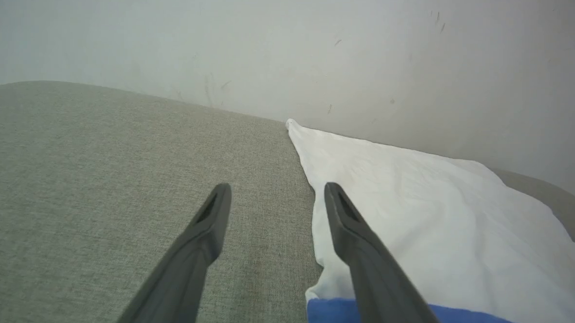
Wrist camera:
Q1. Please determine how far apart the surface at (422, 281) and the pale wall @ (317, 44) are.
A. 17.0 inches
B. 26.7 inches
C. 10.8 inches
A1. A

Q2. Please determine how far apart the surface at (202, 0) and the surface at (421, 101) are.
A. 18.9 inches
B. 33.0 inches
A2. A

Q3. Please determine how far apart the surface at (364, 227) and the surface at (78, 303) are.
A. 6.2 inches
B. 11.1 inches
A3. A

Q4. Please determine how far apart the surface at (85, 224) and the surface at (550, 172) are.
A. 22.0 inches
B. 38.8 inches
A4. B

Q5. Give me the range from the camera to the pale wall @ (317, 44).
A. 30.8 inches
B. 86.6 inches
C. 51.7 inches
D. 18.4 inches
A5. D

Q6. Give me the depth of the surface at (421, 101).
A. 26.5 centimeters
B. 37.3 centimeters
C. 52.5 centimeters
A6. C

